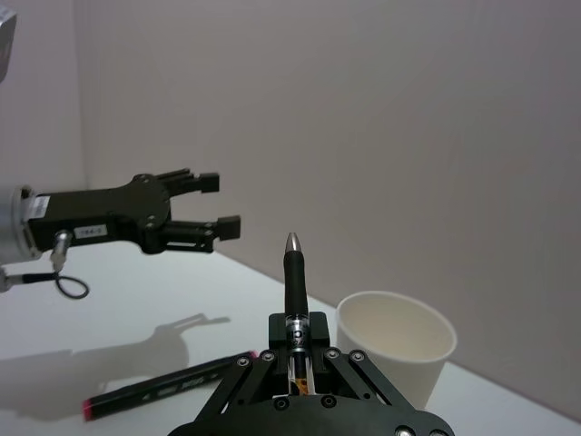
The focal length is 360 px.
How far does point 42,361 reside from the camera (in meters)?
0.34

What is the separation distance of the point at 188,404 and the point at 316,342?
0.23 m

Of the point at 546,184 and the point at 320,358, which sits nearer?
the point at 320,358

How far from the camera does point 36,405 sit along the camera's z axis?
29.3 cm

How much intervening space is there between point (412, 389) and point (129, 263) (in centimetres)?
43.1

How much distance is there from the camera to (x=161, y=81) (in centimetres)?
61.5

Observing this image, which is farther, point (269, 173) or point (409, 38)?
point (269, 173)

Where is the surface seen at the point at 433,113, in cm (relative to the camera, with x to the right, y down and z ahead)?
(14.7, -10.6, 36.0)

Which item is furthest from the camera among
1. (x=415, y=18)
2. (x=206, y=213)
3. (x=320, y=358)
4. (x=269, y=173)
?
(x=206, y=213)

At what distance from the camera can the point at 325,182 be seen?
459 mm

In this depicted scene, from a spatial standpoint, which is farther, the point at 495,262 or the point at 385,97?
the point at 385,97

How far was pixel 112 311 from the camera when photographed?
16.53 inches

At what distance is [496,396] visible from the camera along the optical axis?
1.217ft

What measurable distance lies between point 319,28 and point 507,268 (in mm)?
332

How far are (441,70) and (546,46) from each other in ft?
0.27

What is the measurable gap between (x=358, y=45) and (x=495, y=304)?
312 mm

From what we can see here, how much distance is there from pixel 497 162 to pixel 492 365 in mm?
219

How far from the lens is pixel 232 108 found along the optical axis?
527 millimetres

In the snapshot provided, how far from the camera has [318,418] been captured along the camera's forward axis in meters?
0.10

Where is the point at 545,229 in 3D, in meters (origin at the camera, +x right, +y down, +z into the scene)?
(0.235, 0.010, 0.324)

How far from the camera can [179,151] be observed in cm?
62.9

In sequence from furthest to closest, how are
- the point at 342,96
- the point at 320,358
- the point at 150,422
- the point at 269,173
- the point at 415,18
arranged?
the point at 269,173 > the point at 342,96 > the point at 415,18 > the point at 150,422 > the point at 320,358

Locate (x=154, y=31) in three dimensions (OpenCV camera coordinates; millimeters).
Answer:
(-224, -314, 594)
